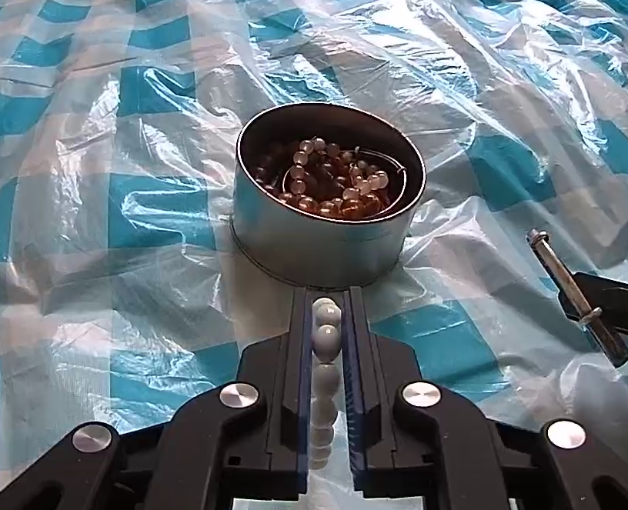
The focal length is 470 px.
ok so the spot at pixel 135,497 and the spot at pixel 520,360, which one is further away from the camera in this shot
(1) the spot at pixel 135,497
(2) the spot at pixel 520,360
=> (2) the spot at pixel 520,360
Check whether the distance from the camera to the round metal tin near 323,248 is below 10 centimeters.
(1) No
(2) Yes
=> (1) No
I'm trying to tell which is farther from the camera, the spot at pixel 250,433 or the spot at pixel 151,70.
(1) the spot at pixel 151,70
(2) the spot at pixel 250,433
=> (1) the spot at pixel 151,70
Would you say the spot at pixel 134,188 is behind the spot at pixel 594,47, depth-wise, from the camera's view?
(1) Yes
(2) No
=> (2) No
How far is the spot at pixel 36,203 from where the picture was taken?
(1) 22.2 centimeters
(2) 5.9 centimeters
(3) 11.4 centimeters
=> (1) 22.2 centimeters
